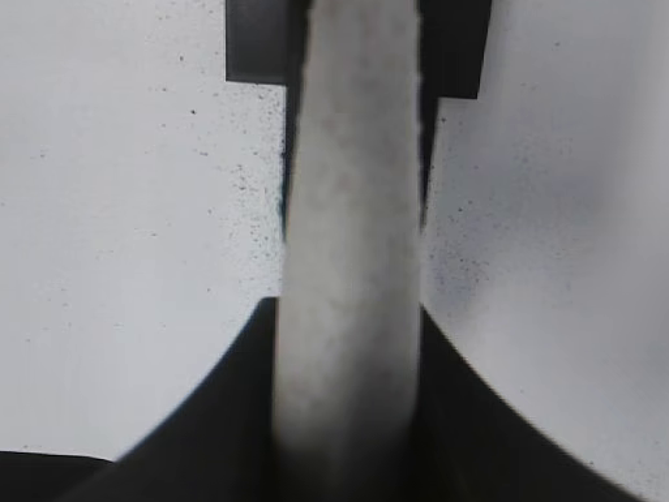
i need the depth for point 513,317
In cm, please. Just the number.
23.9
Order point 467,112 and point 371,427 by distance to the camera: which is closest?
point 371,427
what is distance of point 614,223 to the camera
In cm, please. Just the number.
21.9
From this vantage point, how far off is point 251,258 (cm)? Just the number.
23.1
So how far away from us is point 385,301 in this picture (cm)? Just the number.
8.7
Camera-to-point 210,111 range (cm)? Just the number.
20.6
